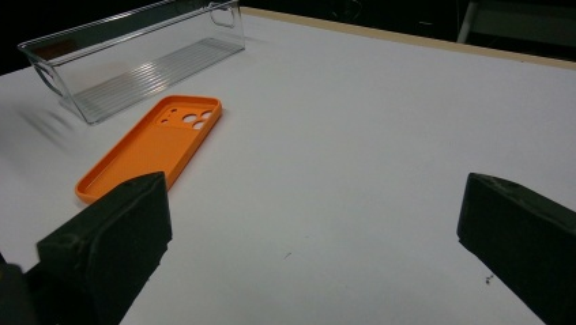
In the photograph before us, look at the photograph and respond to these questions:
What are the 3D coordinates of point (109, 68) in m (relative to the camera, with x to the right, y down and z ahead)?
(-0.195, -0.103, 0.321)

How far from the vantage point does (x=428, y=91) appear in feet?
1.095

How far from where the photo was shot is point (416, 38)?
1.639ft

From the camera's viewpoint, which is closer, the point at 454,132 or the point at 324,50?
the point at 454,132

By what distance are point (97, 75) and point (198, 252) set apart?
0.237 m

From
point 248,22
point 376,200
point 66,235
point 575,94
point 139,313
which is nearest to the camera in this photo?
point 66,235

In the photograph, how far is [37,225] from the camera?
229mm

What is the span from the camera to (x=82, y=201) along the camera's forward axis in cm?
24.3

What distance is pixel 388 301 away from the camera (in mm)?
170

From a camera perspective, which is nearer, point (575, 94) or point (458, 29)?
point (575, 94)

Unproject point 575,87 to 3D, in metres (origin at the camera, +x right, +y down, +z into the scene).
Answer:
(0.310, -0.081, 0.319)

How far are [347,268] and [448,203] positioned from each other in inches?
3.73

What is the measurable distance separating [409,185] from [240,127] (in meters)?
0.172

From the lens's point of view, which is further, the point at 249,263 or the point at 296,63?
the point at 296,63

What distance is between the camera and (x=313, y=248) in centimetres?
19.9

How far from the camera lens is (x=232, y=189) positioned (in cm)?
24.3

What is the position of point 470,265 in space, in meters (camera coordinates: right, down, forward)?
(0.113, 0.064, 0.182)

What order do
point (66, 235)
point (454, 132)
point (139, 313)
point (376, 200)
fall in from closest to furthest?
point (66, 235), point (139, 313), point (376, 200), point (454, 132)

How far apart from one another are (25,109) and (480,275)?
0.498 metres

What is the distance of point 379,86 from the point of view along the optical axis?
352mm

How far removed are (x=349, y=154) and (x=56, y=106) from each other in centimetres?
36.2

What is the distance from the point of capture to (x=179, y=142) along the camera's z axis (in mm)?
292

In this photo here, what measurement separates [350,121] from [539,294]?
24.7cm
